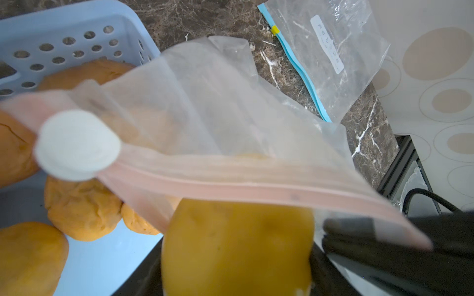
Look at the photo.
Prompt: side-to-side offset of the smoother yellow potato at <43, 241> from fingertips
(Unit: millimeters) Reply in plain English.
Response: Seen from the wrist camera, the smoother yellow potato at <43, 241> is offset from the fingertips by 149 mm to the left.

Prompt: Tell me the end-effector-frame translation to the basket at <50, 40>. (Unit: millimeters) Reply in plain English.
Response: The hand-frame displacement from the fingertips to the basket at <50, 40> is 134 mm to the left, 98 mm up and 78 mm forward.

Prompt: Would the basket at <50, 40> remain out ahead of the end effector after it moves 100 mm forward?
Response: No.

